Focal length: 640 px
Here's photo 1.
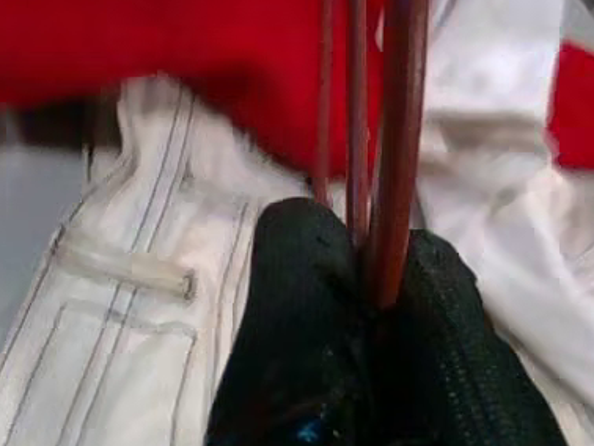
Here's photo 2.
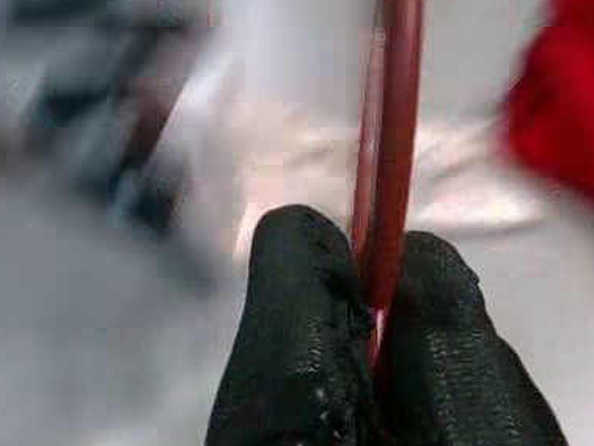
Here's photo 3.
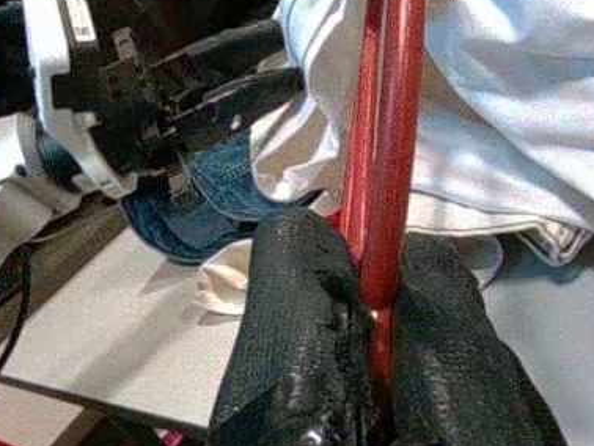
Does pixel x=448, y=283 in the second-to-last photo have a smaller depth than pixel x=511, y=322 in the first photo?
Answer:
Yes
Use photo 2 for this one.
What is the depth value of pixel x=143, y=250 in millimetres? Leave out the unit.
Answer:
263
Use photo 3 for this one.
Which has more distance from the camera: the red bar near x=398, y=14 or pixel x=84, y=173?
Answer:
pixel x=84, y=173
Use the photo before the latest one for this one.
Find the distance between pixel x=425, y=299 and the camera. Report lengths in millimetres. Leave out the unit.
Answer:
70
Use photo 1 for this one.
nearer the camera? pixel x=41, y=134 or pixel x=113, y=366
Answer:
pixel x=113, y=366
